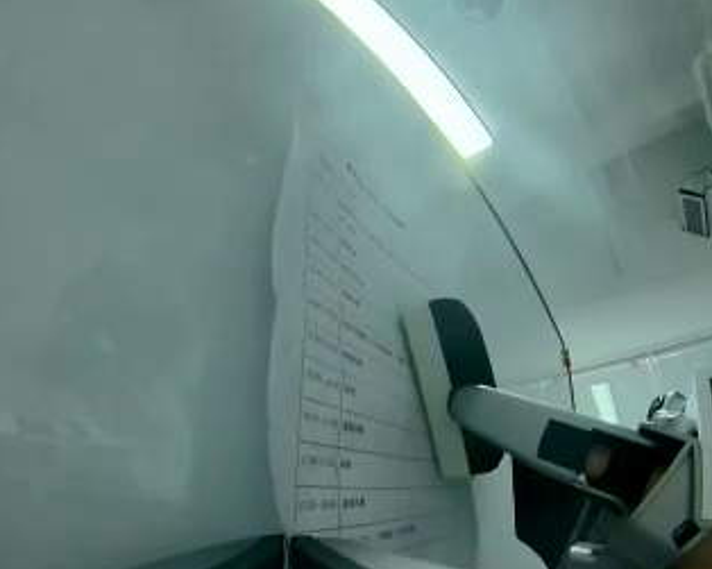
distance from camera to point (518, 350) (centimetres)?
The depth is 46.8 centimetres.

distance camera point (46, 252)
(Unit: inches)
The camera is 3.4 inches from point (46, 252).

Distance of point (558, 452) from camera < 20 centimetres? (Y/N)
Y.

